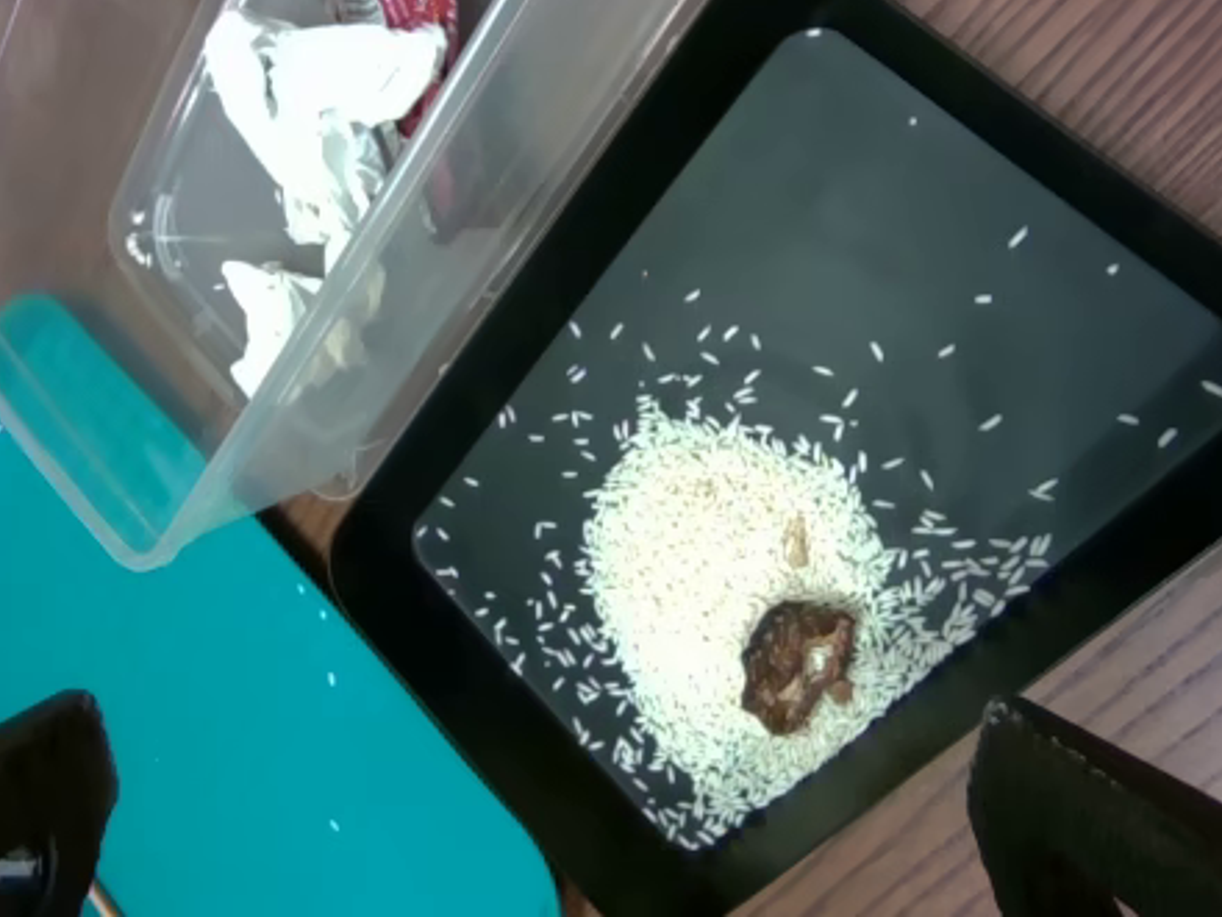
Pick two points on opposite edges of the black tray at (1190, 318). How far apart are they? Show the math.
True span: about 29.3 cm
Opposite edges: (561, 865), (1081, 144)
Apparent span = sqrt((1081 - 561)^2 + (865 - 144)^2) = 889 px
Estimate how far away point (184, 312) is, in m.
0.419
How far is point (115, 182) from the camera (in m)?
0.411
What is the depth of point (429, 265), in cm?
29.3
